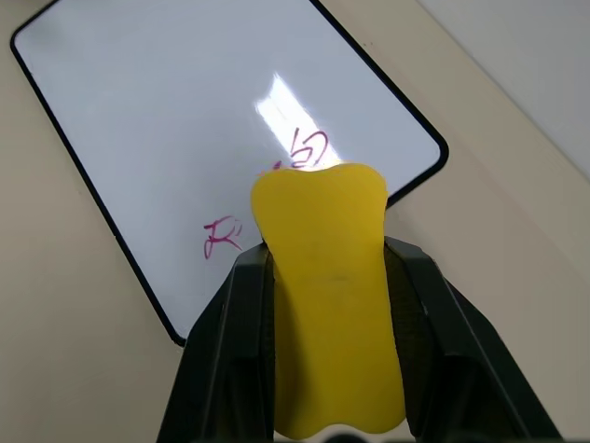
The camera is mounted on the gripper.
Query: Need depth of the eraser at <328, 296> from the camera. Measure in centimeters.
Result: 8.8 centimeters
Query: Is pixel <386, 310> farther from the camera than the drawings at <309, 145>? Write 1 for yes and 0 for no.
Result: 0
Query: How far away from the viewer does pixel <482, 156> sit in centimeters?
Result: 22.9 centimeters
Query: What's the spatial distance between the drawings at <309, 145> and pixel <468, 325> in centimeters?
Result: 17.2 centimeters
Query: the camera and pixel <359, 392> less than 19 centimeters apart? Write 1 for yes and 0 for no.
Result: 1
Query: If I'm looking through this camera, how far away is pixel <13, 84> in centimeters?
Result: 26.3 centimeters
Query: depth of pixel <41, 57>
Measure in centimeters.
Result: 26.4 centimeters
